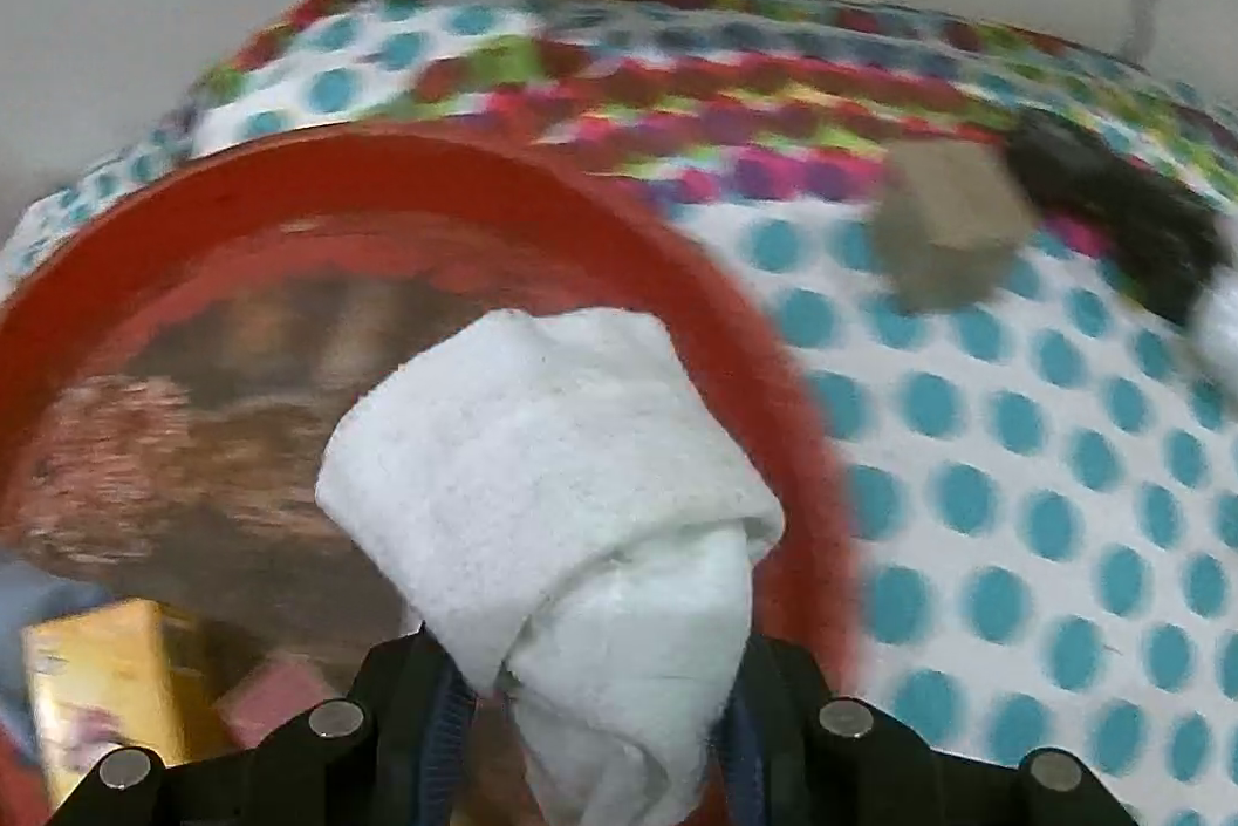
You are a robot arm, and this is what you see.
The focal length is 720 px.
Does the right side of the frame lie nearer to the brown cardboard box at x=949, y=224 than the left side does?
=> yes
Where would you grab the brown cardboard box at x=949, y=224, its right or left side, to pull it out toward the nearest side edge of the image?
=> right
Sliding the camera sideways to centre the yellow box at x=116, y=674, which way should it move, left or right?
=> left
